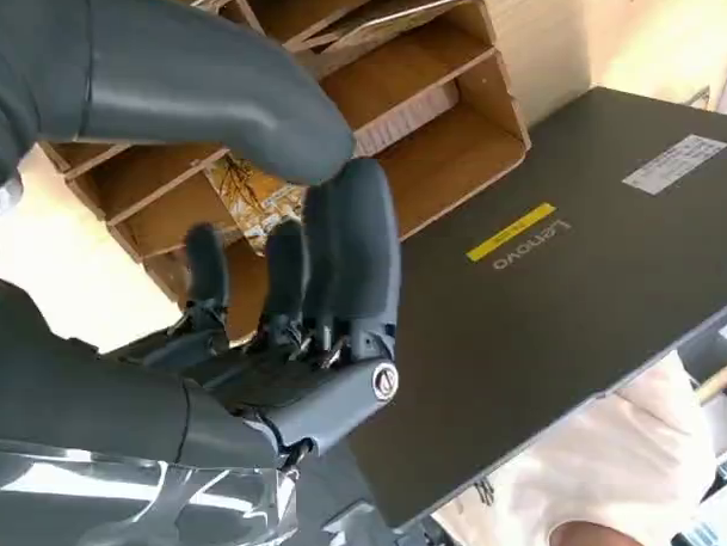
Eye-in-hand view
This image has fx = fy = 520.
**ok so the point at (390, 111) and the point at (516, 339), which one is further away from the camera in this shot
a) the point at (516, 339)
b) the point at (390, 111)**
a) the point at (516, 339)

**From where the camera is, is the point at (210, 220) the more distant one compared to the point at (628, 132)?
a) Yes
b) No**
b) No

**How distant is the point at (550, 161) from the point at (390, 111)?
a) 11 centimeters
b) 23 centimeters
c) 3 centimeters
d) 5 centimeters**
b) 23 centimeters

**If I'm looking through this camera, how far away is the point at (550, 161)?
a) 21 centimeters
b) 43 centimeters
c) 88 centimeters
d) 10 centimeters**
b) 43 centimeters

**Could you check if the point at (248, 324) is closer to the camera than 10 centimeters?
a) No
b) Yes**
a) No

**Report the depth value at the point at (416, 424).
a) 30 centimeters
b) 111 centimeters
c) 214 centimeters
d) 58 centimeters**
a) 30 centimeters

